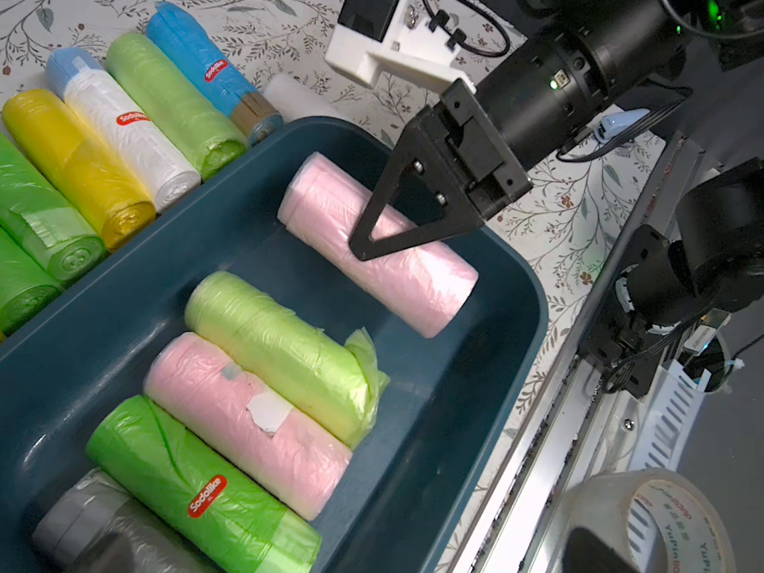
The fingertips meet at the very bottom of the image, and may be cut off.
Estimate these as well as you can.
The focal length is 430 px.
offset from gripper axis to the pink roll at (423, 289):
5.0 centimeters right, 2.4 centimeters down
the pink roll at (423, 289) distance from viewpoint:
26.7 centimeters
